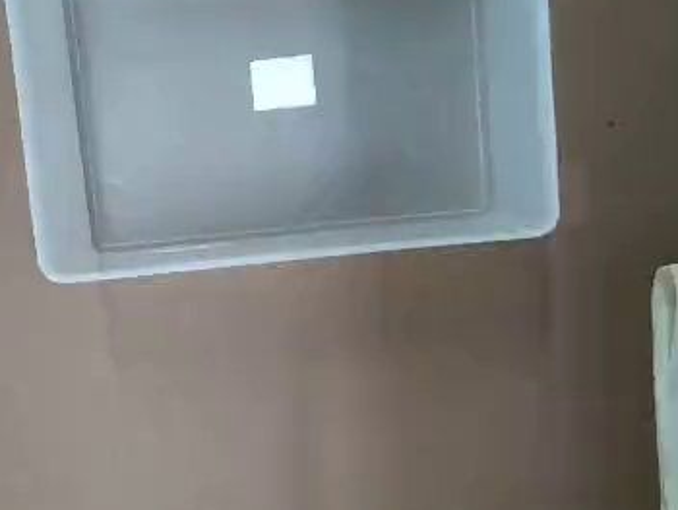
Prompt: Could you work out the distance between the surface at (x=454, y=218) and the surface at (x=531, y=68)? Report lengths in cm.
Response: Roughly 12 centimeters.

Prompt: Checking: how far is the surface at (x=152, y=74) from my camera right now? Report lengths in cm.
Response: Roughly 55 centimeters.

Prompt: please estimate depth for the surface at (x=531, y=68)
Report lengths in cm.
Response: Roughly 49 centimeters.

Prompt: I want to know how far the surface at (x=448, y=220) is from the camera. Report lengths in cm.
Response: Roughly 56 centimeters.

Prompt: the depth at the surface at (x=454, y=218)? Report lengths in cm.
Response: Roughly 57 centimeters.

